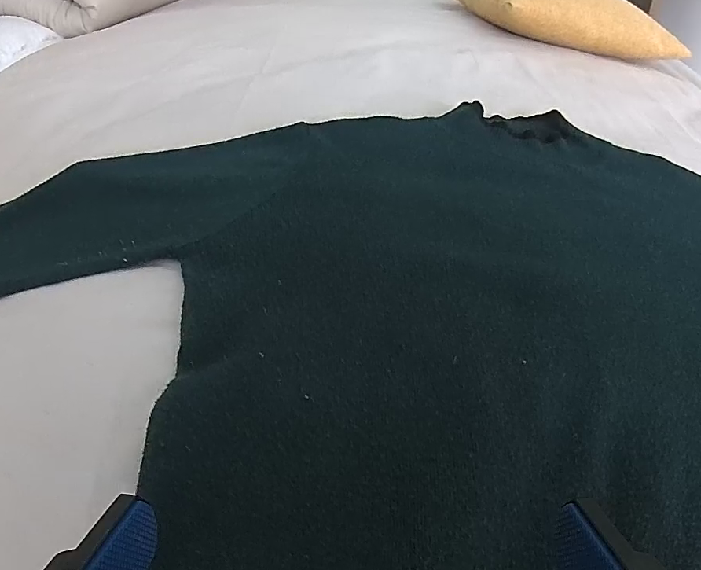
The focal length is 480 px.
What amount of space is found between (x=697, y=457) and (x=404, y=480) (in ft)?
0.542

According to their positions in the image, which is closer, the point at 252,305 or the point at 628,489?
the point at 628,489

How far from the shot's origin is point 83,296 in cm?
29.8

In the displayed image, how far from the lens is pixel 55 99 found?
1.958 ft

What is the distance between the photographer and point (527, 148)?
431mm

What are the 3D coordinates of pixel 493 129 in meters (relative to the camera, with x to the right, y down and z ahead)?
(0.140, -0.159, 0.455)

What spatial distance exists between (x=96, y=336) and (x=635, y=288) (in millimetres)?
356

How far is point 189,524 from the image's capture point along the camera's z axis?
175mm

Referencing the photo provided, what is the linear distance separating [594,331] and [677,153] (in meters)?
0.442

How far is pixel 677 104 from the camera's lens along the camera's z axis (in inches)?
26.40

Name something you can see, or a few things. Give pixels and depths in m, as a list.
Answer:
- bed (291, 60): 0.650 m
- dark green sweater (488, 343): 0.250 m

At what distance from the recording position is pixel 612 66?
779mm

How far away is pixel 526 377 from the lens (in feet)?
0.766

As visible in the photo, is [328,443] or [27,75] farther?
[27,75]

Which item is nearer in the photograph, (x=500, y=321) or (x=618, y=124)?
(x=500, y=321)

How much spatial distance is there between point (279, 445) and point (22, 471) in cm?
14.9

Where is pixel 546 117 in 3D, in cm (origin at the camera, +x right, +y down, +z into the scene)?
(21.5, -19.5, 49.1)

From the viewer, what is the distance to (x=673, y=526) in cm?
17.3
